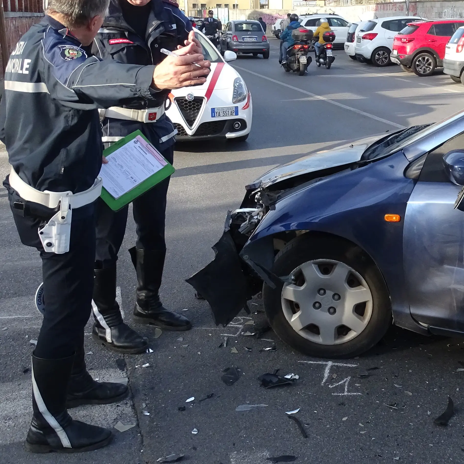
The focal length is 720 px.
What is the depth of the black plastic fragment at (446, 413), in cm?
330.5
